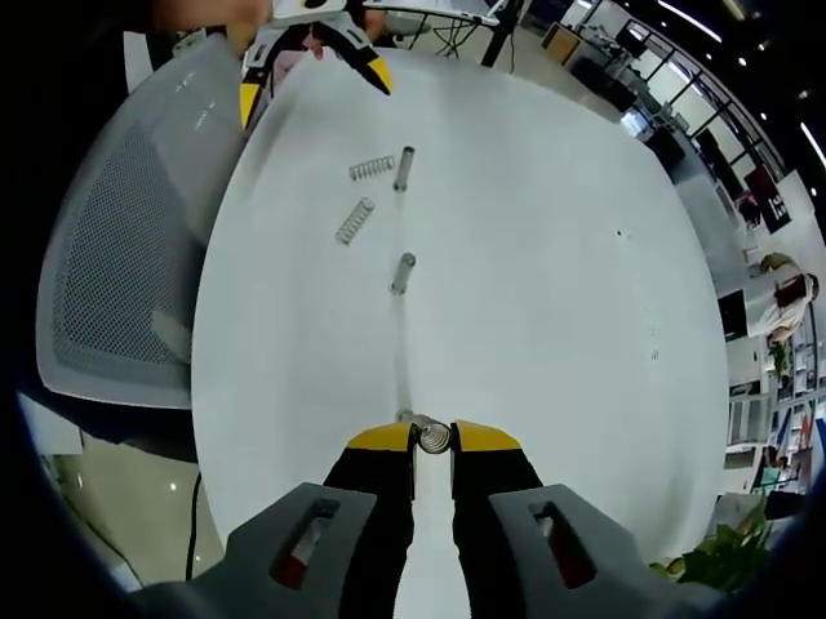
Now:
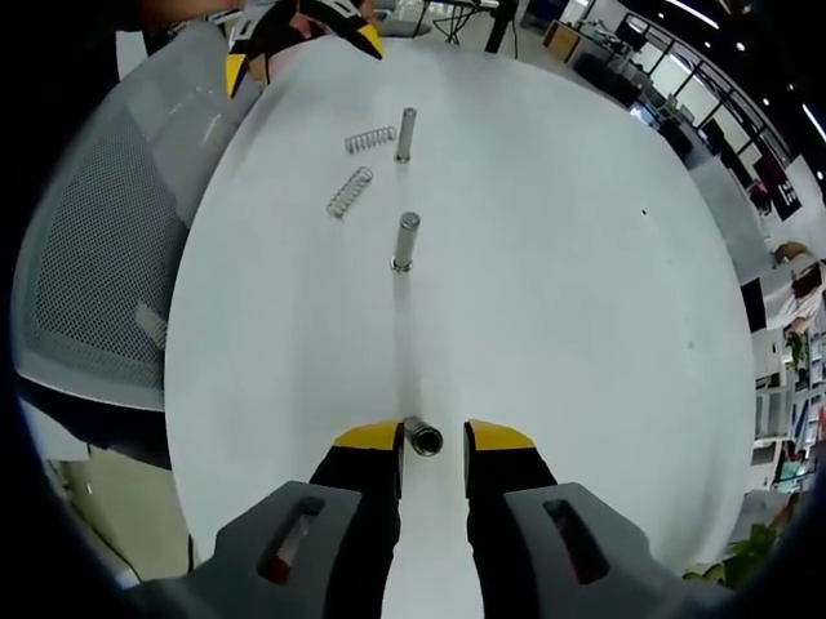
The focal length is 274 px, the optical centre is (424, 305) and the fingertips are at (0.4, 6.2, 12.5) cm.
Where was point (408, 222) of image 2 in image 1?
[407, 261]
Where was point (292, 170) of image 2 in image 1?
[301, 196]
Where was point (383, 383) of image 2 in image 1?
[382, 391]
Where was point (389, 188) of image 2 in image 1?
[388, 216]
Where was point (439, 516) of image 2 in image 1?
[424, 516]
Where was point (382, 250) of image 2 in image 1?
[381, 273]
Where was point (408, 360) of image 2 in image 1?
[403, 370]
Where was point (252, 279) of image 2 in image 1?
[270, 297]
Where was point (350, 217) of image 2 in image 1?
[354, 242]
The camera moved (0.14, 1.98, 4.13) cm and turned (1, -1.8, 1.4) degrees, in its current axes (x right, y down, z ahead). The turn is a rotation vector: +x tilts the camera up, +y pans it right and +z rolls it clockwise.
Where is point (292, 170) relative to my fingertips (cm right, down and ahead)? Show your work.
Match in image 1: (301, 196)
Lens distortion: too large to triangulate
Estimated depth ≈ 21.6 cm
Right of the camera ≈ -12.5 cm
Down from the camera ≈ -12.8 cm
Offset = (right, down, depth) - fingertips = (-12.5, -12.8, 21.6) - (0.4, 6.2, 12.5) = (-12.9, -19.0, 9.1) cm
Between the fingers? no
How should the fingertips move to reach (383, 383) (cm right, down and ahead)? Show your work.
Match in image 1: (382, 391)
Lens distortion: too large to triangulate
Estimated depth ≈ 17.3 cm
Right of the camera ≈ -2.6 cm
Down from the camera ≈ 5.1 cm
Offset = (right, down, depth) - fingertips = (-2.6, 5.1, 17.3) - (0.4, 6.2, 12.5) = (-3.0, -1.1, 4.8) cm
Between the fingers? no
